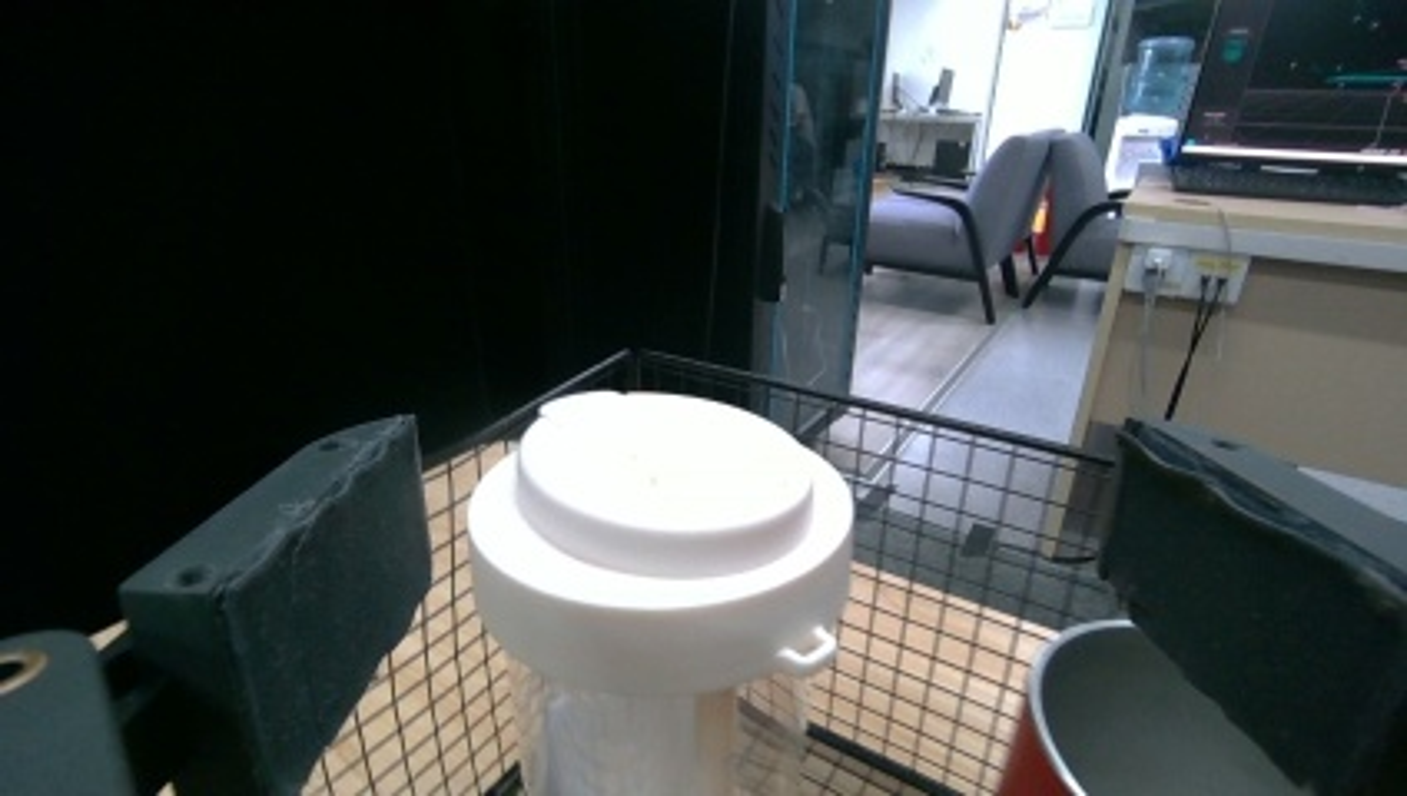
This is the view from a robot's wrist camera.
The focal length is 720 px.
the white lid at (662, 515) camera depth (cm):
13
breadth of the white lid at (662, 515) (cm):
7
